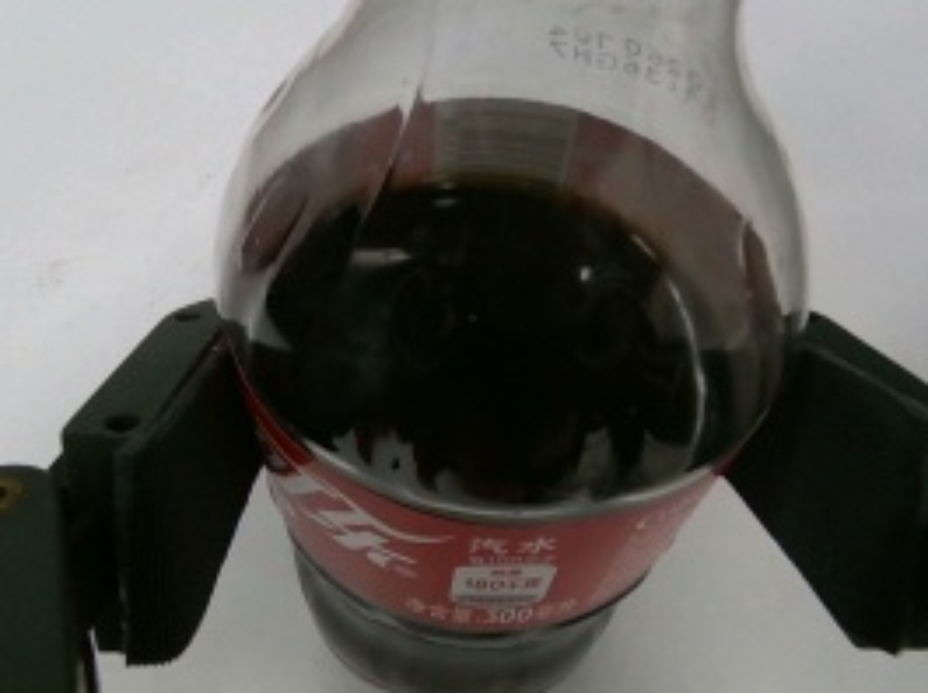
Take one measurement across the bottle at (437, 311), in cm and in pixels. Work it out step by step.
Actual span ≈ 6.4 cm
Endpoints: (225, 311), (803, 311)
Span in pixels = 803 - 225 = 578 px
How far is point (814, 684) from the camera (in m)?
0.174
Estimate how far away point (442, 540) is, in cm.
7.8
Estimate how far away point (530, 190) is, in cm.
6.8
